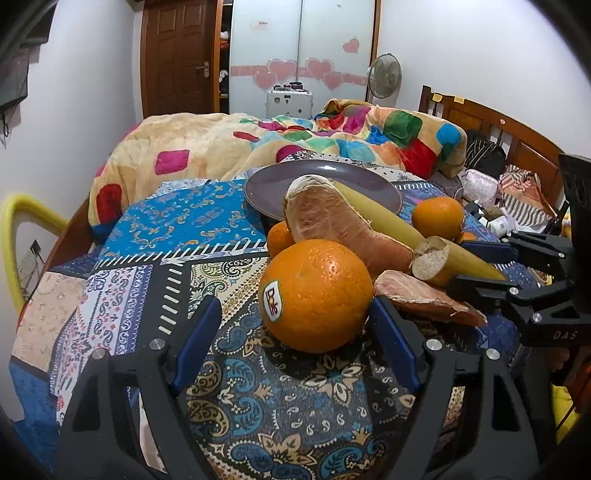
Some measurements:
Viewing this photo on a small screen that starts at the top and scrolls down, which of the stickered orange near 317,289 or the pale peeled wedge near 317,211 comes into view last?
The stickered orange.

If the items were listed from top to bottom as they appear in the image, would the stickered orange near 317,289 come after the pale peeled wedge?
Yes.

